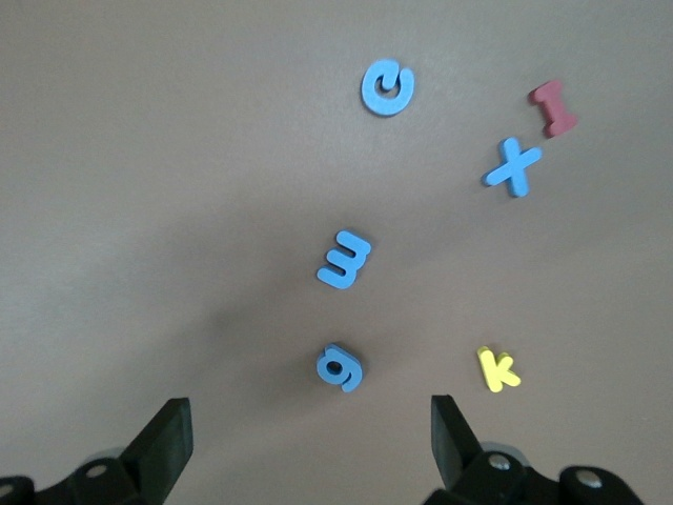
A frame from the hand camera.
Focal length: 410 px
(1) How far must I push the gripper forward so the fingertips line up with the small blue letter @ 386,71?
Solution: about 0.100 metres
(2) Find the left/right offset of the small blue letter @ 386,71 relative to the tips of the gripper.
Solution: right: 0.041 metres
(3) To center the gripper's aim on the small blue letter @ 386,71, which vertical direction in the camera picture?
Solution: up
